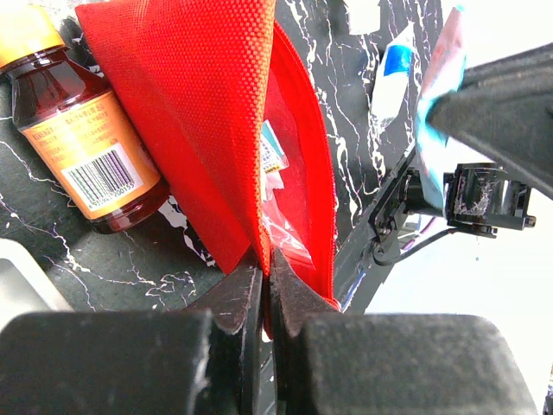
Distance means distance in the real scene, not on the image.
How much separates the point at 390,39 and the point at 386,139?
120 millimetres

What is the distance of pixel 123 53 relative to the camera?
0.384ft

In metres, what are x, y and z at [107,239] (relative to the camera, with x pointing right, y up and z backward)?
(-0.096, -0.018, -0.199)

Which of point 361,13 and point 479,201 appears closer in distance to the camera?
point 361,13

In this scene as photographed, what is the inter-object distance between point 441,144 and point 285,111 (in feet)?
0.222

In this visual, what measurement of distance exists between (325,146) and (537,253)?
1.022 metres

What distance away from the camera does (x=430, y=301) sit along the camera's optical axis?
67.2 cm

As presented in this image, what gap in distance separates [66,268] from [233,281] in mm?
133

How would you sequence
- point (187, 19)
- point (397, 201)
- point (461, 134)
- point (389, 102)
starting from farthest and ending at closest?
point (397, 201) → point (389, 102) → point (461, 134) → point (187, 19)

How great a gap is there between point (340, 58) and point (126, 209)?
0.272 metres

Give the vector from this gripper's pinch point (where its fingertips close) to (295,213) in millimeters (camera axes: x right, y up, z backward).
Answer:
(15, 17, -28)

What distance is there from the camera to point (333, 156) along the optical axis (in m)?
0.355

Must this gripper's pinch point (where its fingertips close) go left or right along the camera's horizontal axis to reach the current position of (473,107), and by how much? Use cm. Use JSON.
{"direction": "right", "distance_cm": 7.0}

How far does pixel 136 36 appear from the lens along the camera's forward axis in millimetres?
104

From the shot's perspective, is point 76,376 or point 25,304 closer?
point 76,376

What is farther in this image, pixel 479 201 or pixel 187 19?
pixel 479 201

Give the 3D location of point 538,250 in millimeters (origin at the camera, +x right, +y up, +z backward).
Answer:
(715, -107, -889)

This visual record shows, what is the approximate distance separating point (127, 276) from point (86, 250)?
31 millimetres

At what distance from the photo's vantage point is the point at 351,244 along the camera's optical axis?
1.339 feet

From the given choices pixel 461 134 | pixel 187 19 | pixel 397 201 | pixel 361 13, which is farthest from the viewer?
pixel 397 201

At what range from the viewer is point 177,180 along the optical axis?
0.513ft

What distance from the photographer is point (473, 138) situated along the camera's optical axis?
119mm

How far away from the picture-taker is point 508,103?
10.9 centimetres

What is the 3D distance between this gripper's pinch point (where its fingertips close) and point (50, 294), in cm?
9.8

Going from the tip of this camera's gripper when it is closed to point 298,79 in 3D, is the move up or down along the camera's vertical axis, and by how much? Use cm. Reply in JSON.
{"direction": "up", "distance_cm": 7.5}

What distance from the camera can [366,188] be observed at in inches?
16.34

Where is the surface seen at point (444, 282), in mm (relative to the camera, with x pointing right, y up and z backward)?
(374, -155, -721)
